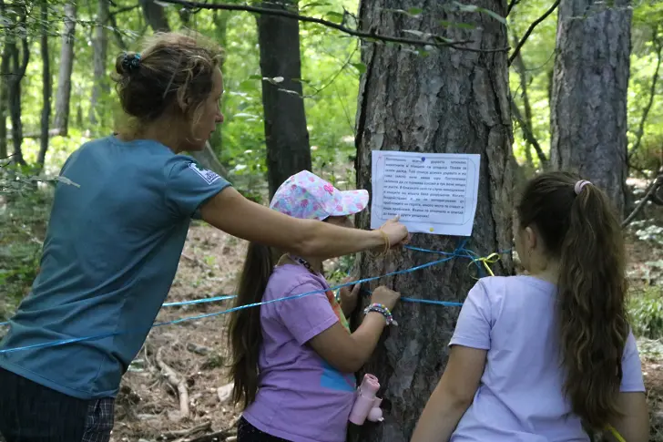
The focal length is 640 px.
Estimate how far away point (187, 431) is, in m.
4.188
